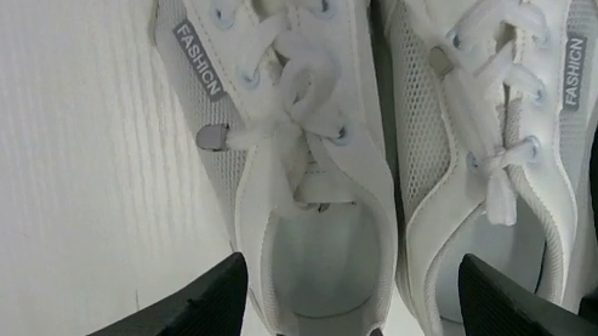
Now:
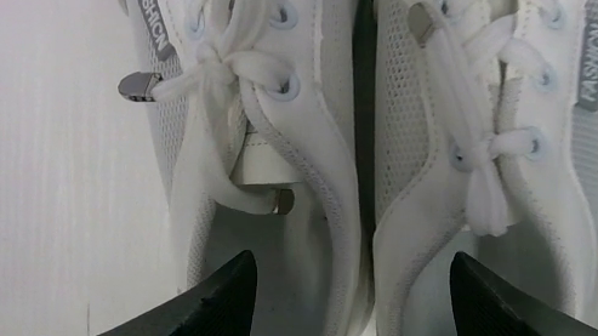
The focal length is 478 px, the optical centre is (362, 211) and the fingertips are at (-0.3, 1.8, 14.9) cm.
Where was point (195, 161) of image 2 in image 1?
[263, 190]
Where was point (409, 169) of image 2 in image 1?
[433, 173]
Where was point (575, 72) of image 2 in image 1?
[561, 82]
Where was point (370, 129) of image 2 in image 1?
[390, 127]
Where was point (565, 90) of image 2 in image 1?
[554, 100]
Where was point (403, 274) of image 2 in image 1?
[433, 257]
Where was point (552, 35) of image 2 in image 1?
[543, 56]
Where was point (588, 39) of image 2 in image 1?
[570, 52]
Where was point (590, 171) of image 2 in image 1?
[572, 158]
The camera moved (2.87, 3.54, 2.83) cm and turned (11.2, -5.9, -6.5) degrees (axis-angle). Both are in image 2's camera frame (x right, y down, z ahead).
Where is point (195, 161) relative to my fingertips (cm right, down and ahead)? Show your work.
Match in image 1: (263, 190)
Lens distortion: small
Without the rotation = (263, 190) rotated by (-11.2, 5.9, 6.5) degrees = (311, 275)
Parallax in x = 311 - 195 = 116 px
Pixels from centre = 311 - 362 = -51 px
Depth = (focal length * move right - pixels from centre * move ahead) / parallax = (478 * 2.87 - (-51) * 2.83) / 116 = (1371.86 - (-144.33)) / 116 = 1516.19 / 116 = 13.1 cm
Right of the camera = (x - centre x) * depth / focal length = (195 - 362) * 13.1 / 478 = -4.6 cm
Down from the camera = (y - centre y) * depth / focal length = (161 - 211) * 13.1 / 478 = -1.4 cm
From the fingertips = (right, down, depth) - fingertips = (-4.6, -1.4, 13.1) - (-0.3, 1.8, 14.9) = (-4.3, -3.2, -1.8) cm
If I closed now, would that point be between the fingertips? no
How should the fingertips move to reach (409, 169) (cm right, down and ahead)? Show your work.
Match in image 1: (433, 173)
Lens distortion: small
Without the rotation = (433, 173) rotated by (-11.2, 5.9, 6.5) degrees = (483, 278)
Parallax in y = 278 - 169 = 109 px
Pixels from centre = 278 - 211 = 67 px
Depth = (focal length * move down - pixels from centre * move ahead) / parallax = (478 * 3.54 - 67 * 2.83) / 109 = (1692.12 - 189.61) / 109 = 1502.51 / 109 = 13.8 cm
Right of the camera = (x - centre x) * depth / focal length = (409 - 362) * 13.8 / 478 = 1.4 cm
Down from the camera = (y - centre y) * depth / focal length = (169 - 211) * 13.8 / 478 = -1.2 cm
From the fingertips = (right, down, depth) - fingertips = (1.4, -1.2, 13.8) - (-0.3, 1.8, 14.9) = (1.7, -3.0, -1.1) cm
If I closed now, would that point be between the fingertips? no
